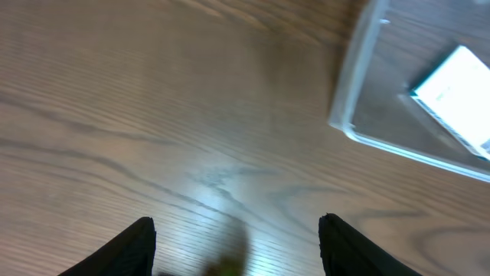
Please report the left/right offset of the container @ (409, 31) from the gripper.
Relative to the jaws, the side-to-side position of the container @ (409, 31) is 214 millimeters to the right.
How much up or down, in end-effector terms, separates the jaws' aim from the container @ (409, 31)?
According to the wrist camera, the container @ (409, 31) sits relative to the claw's center line at 56 millimeters up.
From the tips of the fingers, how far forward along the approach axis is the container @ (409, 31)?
Only counting the approach direction, the container @ (409, 31) is forward of the fingertip plane by 283 millimeters.
